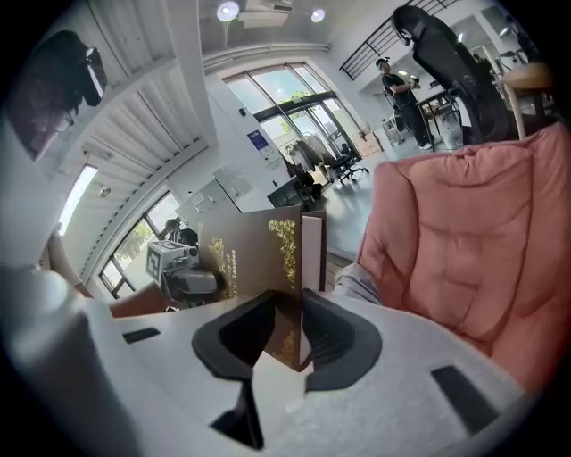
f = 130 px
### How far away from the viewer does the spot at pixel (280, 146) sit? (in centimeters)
305.0cm

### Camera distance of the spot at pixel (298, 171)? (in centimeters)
282.7cm

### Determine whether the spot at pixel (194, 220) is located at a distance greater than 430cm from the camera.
no

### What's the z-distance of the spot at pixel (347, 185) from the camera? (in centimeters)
269.2cm

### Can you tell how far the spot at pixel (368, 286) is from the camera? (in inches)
14.3in

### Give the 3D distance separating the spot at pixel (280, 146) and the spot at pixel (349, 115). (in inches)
128.9in

